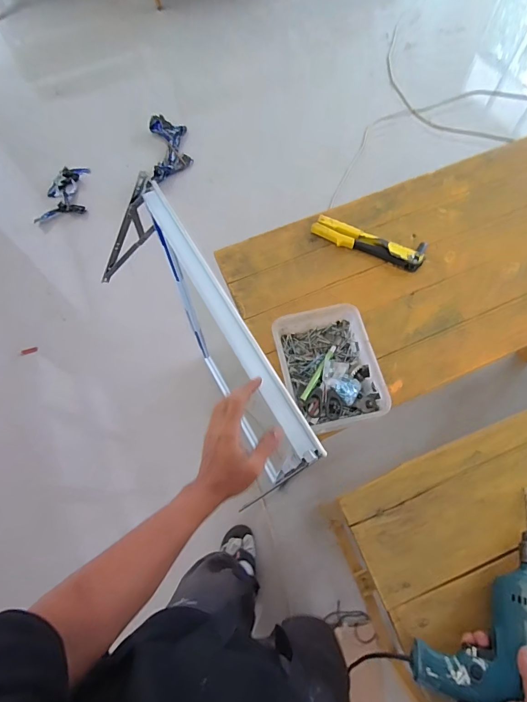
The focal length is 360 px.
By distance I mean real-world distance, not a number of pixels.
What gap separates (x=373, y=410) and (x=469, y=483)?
19.1 centimetres

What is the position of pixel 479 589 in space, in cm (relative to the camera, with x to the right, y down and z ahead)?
(32.2, 35.6, 55.5)

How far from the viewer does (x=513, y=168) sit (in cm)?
88.9

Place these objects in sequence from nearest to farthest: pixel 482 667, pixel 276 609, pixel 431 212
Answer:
1. pixel 482 667
2. pixel 431 212
3. pixel 276 609

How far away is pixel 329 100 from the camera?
2.110 meters

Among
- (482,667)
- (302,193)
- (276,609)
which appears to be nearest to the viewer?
(482,667)

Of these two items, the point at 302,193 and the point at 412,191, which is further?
the point at 302,193

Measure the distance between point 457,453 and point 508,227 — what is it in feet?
1.788

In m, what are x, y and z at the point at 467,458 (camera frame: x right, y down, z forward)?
(0.348, 0.182, 0.629)

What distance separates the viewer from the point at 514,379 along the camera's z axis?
1.459 metres

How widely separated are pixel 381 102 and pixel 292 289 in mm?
1896

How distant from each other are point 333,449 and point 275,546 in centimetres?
40.8

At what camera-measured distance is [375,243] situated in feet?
2.611

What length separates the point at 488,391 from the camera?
147.6 centimetres

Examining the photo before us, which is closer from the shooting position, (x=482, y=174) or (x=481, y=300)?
(x=481, y=300)

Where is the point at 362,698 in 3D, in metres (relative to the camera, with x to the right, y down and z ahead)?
(0.280, 0.985, 1.059)

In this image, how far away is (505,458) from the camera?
2.066 feet

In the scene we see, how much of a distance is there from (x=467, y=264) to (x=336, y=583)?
41.96 inches

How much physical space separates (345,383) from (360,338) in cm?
9.5

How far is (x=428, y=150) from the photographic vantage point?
6.285 ft

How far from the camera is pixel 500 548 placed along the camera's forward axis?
0.578 metres

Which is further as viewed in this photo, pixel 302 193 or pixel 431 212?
pixel 302 193

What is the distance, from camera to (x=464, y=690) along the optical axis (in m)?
0.462
